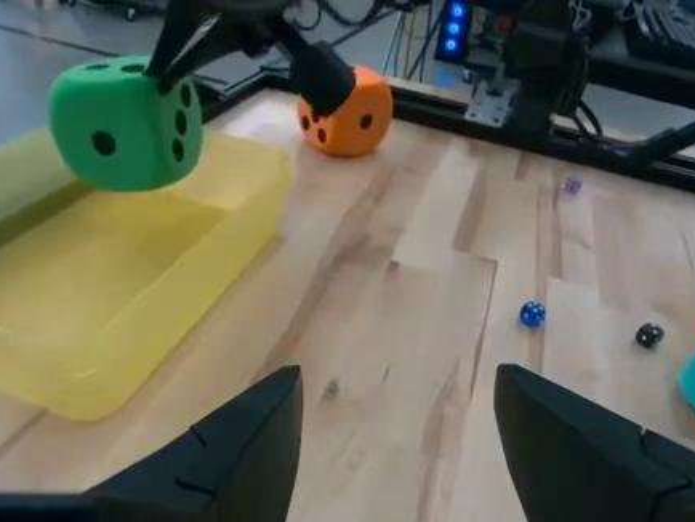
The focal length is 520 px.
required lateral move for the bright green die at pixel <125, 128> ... left
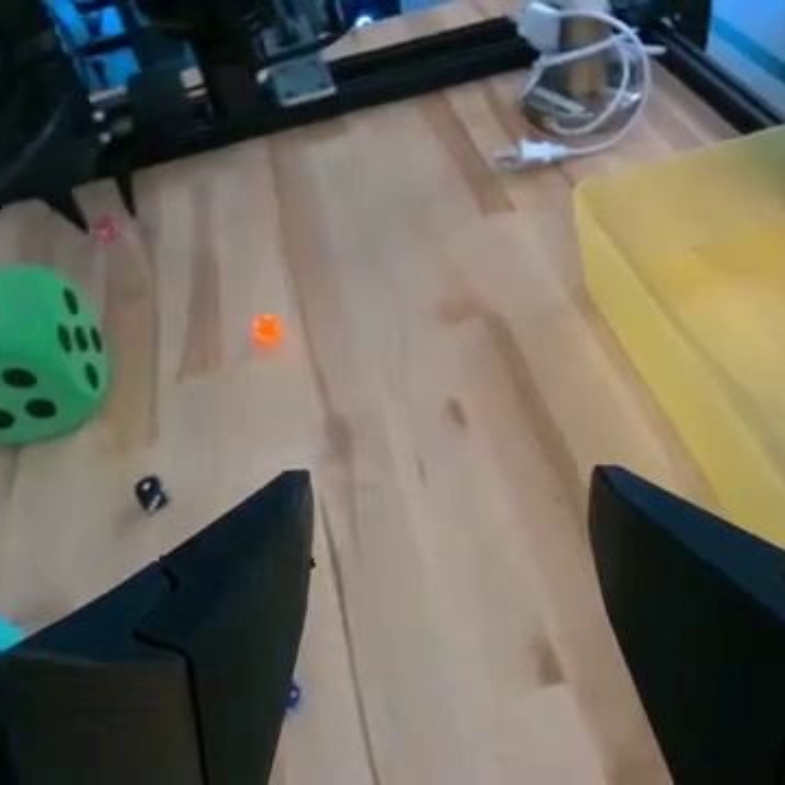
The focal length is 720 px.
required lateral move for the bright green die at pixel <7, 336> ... left
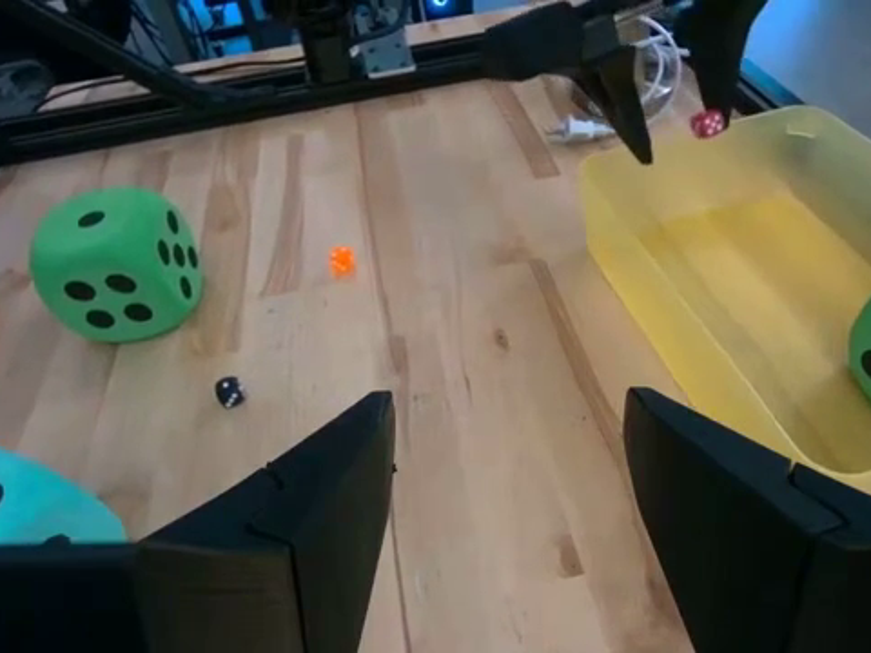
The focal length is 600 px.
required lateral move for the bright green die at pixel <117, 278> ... left
